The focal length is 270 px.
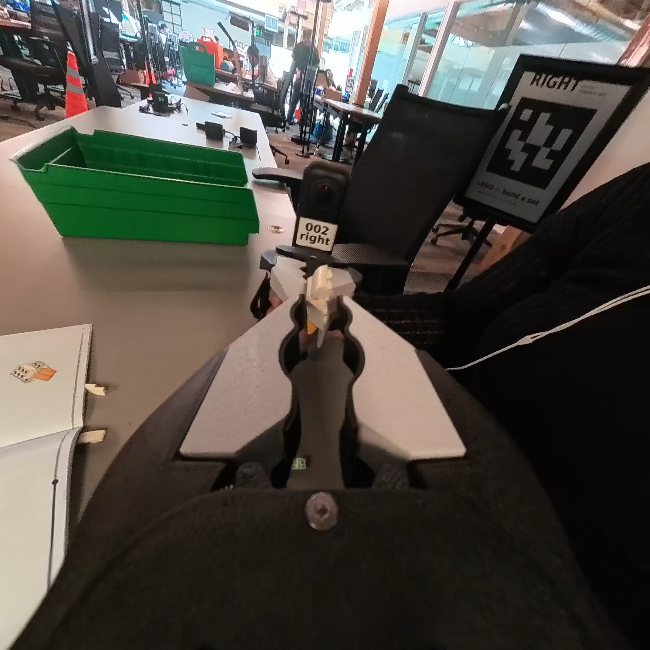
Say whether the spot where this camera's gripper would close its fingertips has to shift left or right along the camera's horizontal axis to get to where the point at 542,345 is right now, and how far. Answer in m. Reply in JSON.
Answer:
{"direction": "right", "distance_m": 0.194}

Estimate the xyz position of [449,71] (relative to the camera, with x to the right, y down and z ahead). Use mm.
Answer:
(2226, -4528, 4866)

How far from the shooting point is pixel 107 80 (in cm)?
164.4

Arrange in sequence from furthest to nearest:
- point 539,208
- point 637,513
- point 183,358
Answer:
point 539,208 → point 183,358 → point 637,513

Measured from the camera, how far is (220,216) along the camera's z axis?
0.436 meters

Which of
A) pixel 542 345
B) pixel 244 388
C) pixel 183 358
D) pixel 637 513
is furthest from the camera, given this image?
pixel 183 358

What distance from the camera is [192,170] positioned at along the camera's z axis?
552 mm

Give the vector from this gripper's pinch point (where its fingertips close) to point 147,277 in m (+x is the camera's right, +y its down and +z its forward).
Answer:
(-0.243, -0.050, 0.220)

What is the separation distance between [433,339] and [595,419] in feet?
0.634

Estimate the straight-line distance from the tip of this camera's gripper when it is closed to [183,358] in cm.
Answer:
20.9

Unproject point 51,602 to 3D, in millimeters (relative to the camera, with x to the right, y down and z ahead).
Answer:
(-43, 44, 43)

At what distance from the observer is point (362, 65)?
4817 millimetres

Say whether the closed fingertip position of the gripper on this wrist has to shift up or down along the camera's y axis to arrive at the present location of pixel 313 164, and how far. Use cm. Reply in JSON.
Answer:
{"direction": "up", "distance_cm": 12.9}

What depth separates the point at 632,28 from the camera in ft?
9.543

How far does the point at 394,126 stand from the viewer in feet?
2.857

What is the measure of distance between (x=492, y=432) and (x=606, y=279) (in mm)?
264

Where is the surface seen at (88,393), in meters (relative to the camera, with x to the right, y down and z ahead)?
(-0.211, 0.061, 0.243)

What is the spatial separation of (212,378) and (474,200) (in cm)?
89.1

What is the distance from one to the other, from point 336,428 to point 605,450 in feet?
0.644

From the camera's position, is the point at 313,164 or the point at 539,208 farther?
the point at 539,208

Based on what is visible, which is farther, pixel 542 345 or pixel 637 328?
pixel 542 345

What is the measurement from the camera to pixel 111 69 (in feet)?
14.448

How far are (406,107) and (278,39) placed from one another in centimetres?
609.8

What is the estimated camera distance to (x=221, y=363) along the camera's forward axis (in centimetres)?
8.9

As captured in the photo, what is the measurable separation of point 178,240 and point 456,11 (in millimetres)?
7113

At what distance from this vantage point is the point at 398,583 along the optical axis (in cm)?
4.2
